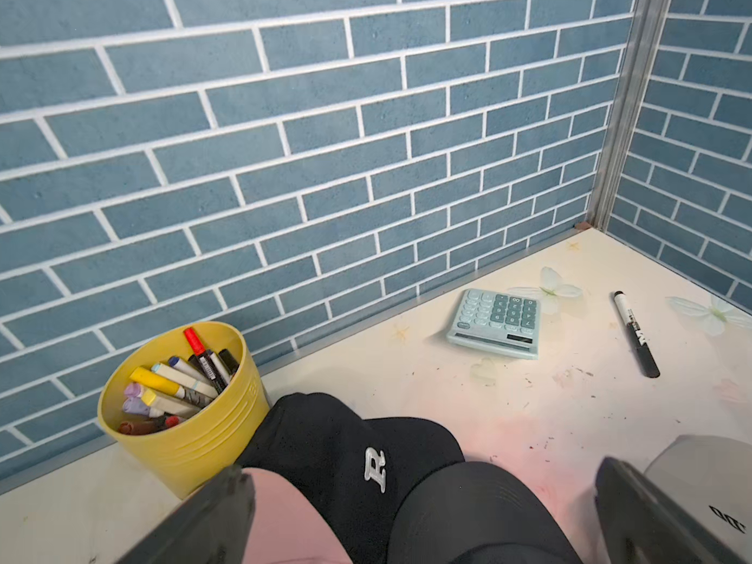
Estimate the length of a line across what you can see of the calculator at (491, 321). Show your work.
Real size ~ 11.9 cm
Opposite edges: (455, 314), (538, 331)
Apparent size = sqrt((538 - 455)**2 + (331 - 314)**2) = 85 px
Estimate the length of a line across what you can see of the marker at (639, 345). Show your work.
Real size ~ 13.3 cm
Opposite edges: (617, 291), (653, 378)
Apparent size = sqrt((653 - 617)**2 + (378 - 291)**2) = 94 px
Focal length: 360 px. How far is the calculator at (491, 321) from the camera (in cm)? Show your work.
Distance from the camera = focal length * real size / apparent size = 360 * 11.9 / 85 = 50.4 cm
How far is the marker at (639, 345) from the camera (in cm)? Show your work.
Distance from the camera = focal length * real size / apparent size = 360 * 13.3 / 94 = 50.9 cm
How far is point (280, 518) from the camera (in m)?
0.28
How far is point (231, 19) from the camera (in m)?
0.33
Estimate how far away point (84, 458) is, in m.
0.43
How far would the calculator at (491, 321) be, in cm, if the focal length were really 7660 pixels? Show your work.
Distance from the camera = focal length * real size / apparent size = 7660 * 11.9 / 85 = 1072.4 cm
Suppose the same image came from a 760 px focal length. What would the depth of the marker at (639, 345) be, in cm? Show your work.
Distance from the camera = focal length * real size / apparent size = 760 * 13.3 / 94 = 107.5 cm
